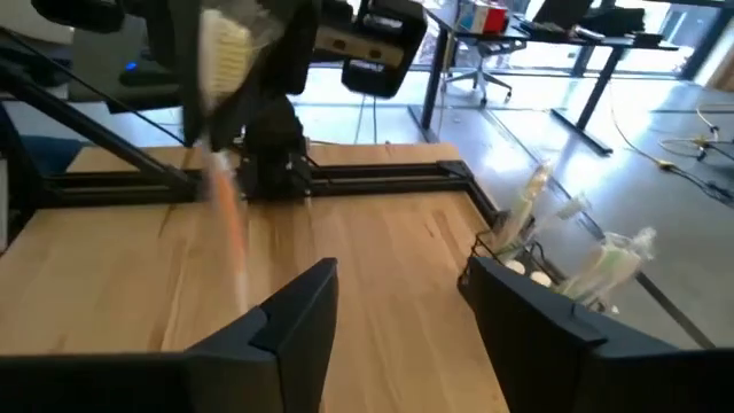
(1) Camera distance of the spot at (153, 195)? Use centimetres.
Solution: Roughly 61.2 centimetres
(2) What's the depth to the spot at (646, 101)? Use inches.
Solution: Roughly 152.1 inches
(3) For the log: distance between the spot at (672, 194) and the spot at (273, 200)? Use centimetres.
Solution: Roughly 287.0 centimetres
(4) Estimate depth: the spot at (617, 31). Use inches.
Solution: Roughly 96.1 inches
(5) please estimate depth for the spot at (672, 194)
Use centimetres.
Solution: Roughly 249.2 centimetres
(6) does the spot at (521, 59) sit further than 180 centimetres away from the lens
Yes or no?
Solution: Yes
